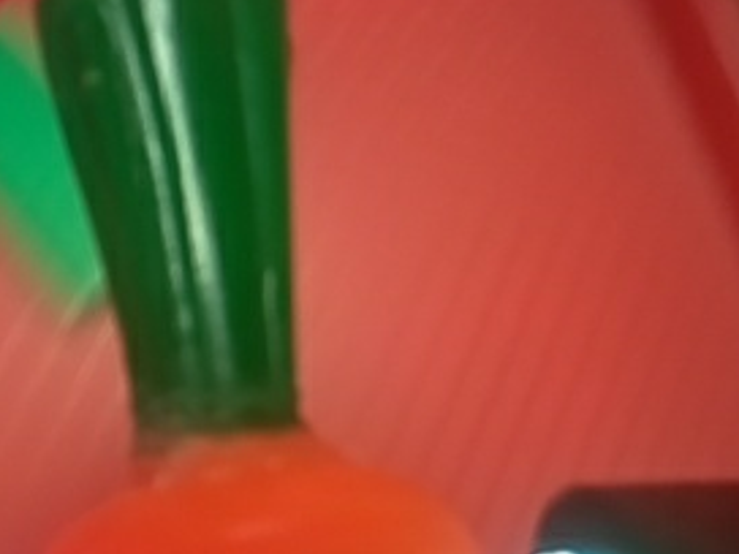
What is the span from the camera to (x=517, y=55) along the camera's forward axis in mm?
216

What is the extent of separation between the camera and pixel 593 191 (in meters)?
0.215

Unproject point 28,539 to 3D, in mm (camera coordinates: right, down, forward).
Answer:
(-68, 52, 171)

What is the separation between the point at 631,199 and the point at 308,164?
7.7 centimetres

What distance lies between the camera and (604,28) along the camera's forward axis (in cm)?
22.3

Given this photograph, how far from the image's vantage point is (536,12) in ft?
0.719

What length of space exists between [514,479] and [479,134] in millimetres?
78

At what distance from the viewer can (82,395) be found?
17.8cm

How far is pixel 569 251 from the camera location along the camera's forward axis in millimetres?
211

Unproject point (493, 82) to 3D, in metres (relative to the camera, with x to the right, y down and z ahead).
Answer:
(0.029, -0.045, 0.213)

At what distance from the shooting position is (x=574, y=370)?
0.206 metres

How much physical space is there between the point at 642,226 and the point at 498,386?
0.053 metres

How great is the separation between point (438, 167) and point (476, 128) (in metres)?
0.013

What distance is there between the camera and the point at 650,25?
0.224m

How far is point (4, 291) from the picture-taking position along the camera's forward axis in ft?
0.582

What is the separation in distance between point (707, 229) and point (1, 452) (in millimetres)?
168

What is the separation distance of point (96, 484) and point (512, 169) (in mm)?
115

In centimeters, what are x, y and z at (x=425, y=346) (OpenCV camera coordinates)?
(1.2, 1.5, 19.8)
